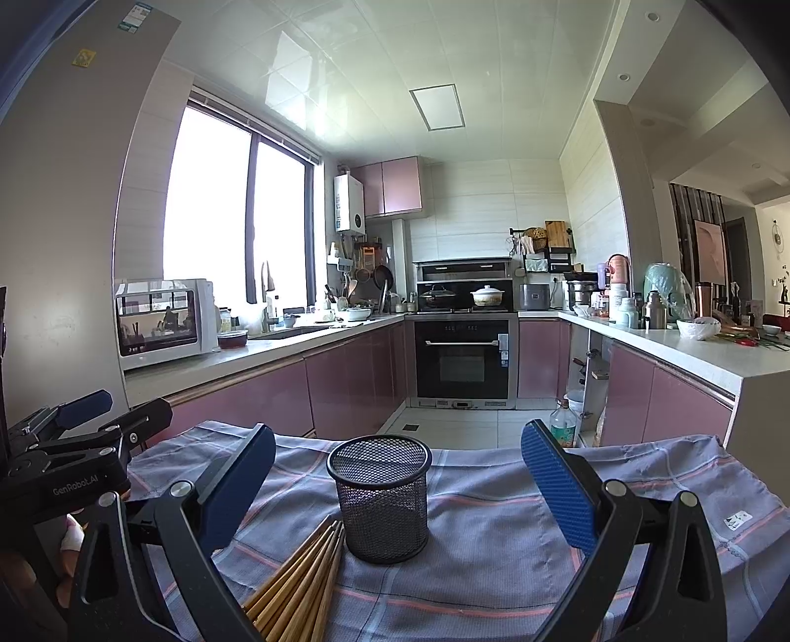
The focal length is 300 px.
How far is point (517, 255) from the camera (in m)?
2.537
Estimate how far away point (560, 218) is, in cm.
237.5
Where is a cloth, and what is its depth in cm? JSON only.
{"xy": [494, 567], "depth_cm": 19.8}
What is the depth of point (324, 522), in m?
0.271
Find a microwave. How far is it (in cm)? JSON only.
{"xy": [166, 319], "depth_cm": 71.0}
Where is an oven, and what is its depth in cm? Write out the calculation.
Pixel: (464, 357)
Opposite edges: (407, 360), (517, 360)
Span in the image = 517 - 407 = 110 px
True span ≈ 87.8 cm
Distance from the camera = focal length · true span / span in the image = 300 · 87.8 / 110 = 239.5 cm
